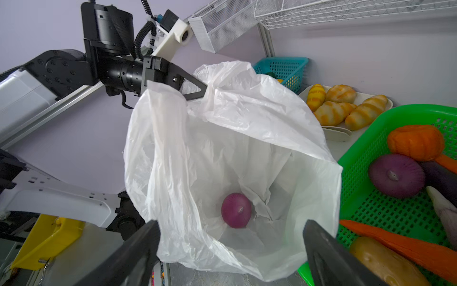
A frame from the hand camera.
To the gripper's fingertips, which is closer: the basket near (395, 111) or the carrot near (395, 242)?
The carrot.
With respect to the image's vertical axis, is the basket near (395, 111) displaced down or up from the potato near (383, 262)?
Up.
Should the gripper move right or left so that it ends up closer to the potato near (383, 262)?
Right.
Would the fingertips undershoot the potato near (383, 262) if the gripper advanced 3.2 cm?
Yes.
